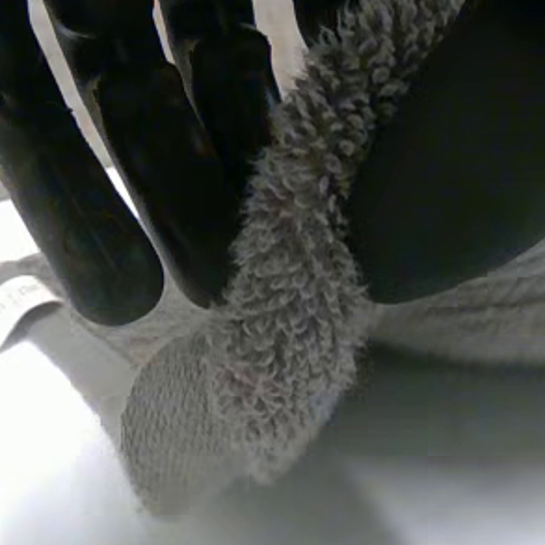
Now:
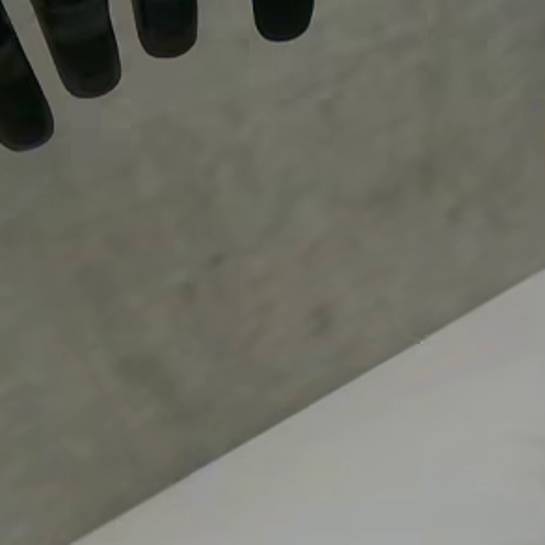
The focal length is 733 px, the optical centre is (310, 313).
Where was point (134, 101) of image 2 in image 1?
out of view
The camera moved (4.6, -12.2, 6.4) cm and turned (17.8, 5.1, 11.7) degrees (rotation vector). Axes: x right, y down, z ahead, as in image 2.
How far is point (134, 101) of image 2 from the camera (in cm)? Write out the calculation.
In image 1: out of view, so can't triangulate
Estimated depth ≈ 64.5 cm
